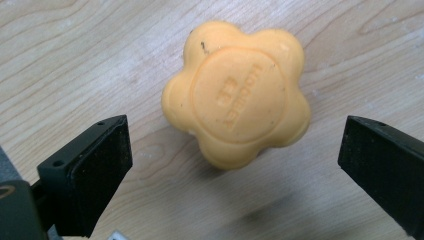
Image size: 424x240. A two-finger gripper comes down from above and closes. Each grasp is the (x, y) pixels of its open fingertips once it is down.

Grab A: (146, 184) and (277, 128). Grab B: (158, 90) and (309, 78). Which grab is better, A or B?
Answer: B

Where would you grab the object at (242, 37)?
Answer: [[159, 124], [316, 58]]

